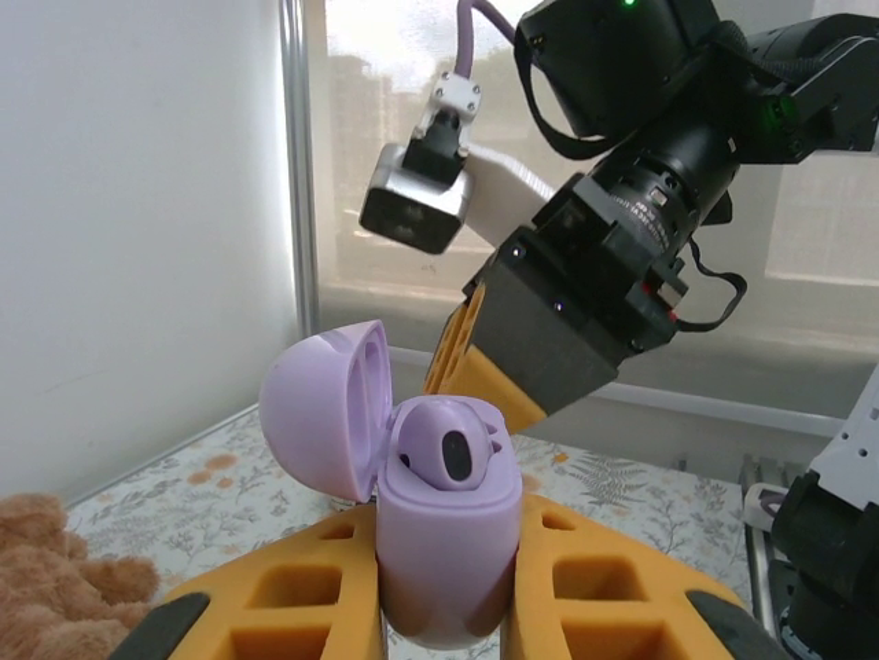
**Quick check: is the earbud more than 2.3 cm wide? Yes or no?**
No.

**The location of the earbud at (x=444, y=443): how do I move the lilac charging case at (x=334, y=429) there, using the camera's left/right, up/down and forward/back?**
1.4 cm to the right, 0.2 cm down, 0.2 cm forward.

